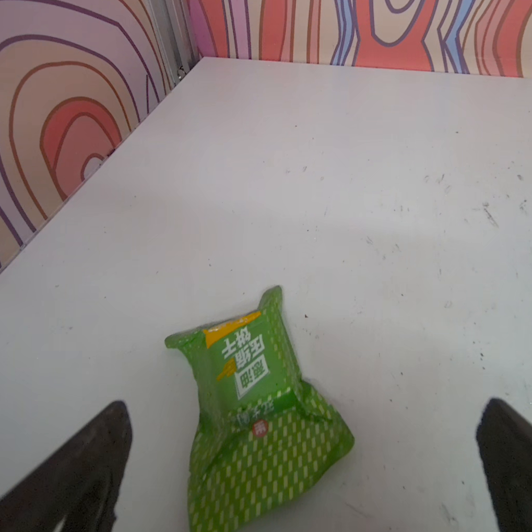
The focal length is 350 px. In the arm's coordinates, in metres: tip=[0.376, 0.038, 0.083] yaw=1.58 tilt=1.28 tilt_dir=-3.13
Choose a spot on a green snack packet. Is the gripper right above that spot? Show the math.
Green snack packet: at (273, 435)
Going straight down, the gripper lands at: (302, 488)
Error right in the image ≈ -0.012 m
Error up in the image ≈ 0.017 m
Image right, in the arm's axes = (cos(yaw), sin(yaw)) = (cos(1.58), sin(1.58)) = (-0.009, 1.000)
Image up, in the arm's axes = (-sin(yaw), cos(yaw)) = (-1.000, -0.009)
Move = error right × image right + error up × image up = -0.012 × (-0.009, 1.000) + 0.017 × (-1.000, -0.009) = (-0.017, -0.012) m
Goal = tip + move = (0.376, 0.038) + (-0.017, -0.012) = (0.359, 0.026) m
Length of the move = √((-0.017)² + (-0.012)²) = 0.021 m
Lined up (within 0.02 m)? 0.021 ≥ 0.02, so no
